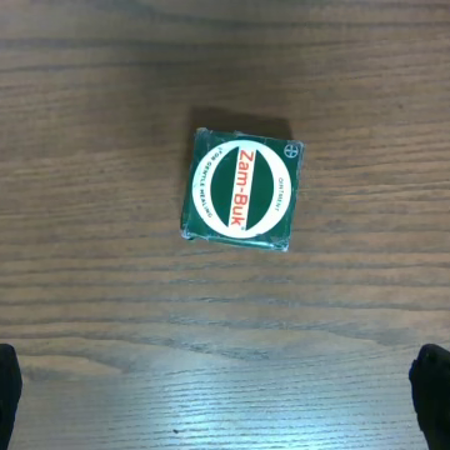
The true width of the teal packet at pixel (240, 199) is 6.1cm.
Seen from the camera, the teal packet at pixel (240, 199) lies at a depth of 23.0cm.
